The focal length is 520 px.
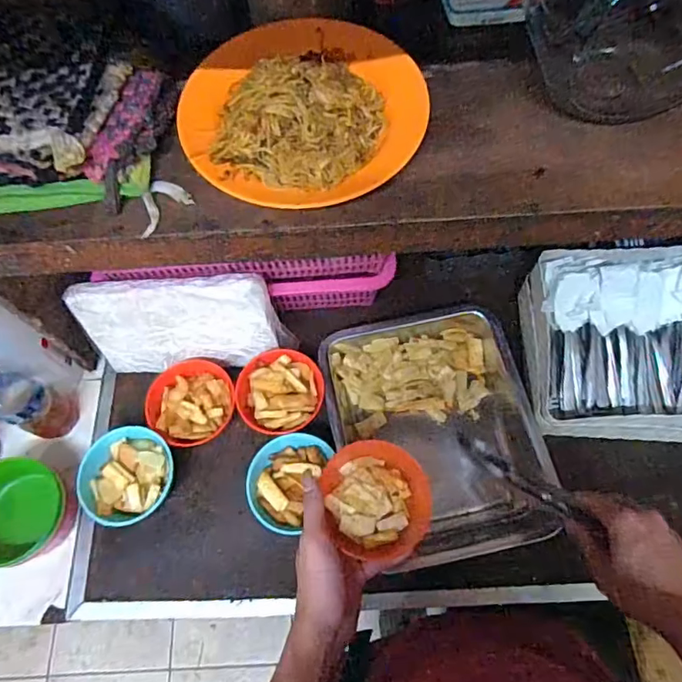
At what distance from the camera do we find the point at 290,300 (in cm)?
70.1

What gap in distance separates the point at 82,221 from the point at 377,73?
0.293 metres

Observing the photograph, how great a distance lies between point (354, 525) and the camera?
21.26 inches

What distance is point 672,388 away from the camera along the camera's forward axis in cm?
61.3

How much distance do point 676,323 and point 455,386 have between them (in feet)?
0.894

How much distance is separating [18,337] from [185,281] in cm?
21.8

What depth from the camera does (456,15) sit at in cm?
51.7

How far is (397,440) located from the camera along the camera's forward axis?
67.1 cm

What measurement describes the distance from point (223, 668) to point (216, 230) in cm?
120.6

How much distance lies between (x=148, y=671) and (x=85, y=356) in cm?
94.8

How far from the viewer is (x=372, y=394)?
0.683 metres

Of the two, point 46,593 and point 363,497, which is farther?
point 46,593

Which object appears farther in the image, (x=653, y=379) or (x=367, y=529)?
(x=653, y=379)

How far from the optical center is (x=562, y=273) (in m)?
0.619

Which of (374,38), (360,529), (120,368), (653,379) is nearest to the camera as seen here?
(374,38)

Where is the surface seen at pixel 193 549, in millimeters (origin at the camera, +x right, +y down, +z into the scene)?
(-179, 251, 629)

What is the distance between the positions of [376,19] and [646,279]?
42.1 centimetres

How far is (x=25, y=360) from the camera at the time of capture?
63.3 cm

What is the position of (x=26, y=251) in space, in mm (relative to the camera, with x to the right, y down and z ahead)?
(-273, -78, 451)

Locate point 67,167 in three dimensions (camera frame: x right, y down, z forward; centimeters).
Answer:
(-21.4, -13.6, 40.6)

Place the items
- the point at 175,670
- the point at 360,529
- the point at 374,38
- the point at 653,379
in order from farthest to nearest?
the point at 175,670 → the point at 653,379 → the point at 360,529 → the point at 374,38

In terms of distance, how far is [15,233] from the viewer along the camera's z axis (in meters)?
0.443
